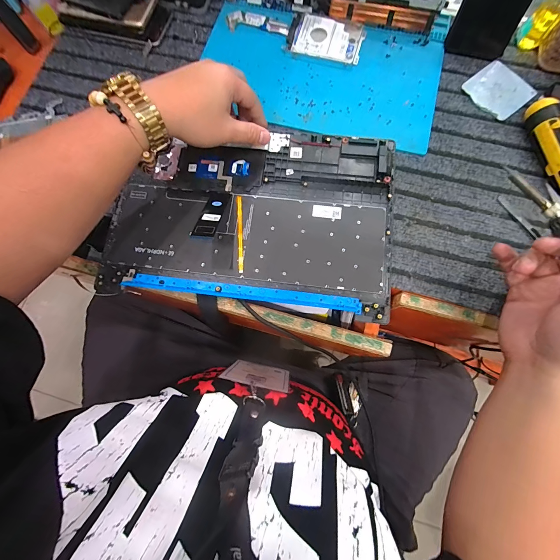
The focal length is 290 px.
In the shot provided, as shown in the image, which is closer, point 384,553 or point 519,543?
point 384,553

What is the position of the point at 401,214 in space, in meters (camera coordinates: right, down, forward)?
(0.155, -0.083, 0.366)

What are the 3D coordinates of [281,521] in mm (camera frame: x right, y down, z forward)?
(2, 212, 252)

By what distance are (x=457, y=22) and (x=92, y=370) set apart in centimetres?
79.4

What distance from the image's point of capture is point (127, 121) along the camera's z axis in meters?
0.256

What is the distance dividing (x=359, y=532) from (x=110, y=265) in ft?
1.234

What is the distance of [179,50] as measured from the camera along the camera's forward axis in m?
0.449

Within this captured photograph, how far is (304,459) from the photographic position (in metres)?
0.305

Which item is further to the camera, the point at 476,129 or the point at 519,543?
the point at 476,129

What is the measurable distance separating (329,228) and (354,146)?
124mm

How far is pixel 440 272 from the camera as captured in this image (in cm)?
34.6

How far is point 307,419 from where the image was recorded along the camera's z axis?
358 millimetres

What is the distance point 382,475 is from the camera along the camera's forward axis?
1.369 ft

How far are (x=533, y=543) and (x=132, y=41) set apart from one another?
2.540ft

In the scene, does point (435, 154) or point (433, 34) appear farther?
point (433, 34)

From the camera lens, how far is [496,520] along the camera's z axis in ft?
0.873

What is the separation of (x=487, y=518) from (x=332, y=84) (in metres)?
0.542

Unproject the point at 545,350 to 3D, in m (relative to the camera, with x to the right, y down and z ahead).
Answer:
(0.234, 0.062, 0.253)

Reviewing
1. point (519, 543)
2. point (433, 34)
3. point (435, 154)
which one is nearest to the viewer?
point (519, 543)

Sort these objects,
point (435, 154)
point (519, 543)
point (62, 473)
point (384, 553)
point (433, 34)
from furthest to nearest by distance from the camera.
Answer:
point (433, 34) → point (435, 154) → point (519, 543) → point (384, 553) → point (62, 473)

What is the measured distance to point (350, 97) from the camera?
409 millimetres

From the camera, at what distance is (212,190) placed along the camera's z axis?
14.90 inches

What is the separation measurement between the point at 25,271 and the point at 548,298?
48.9 cm
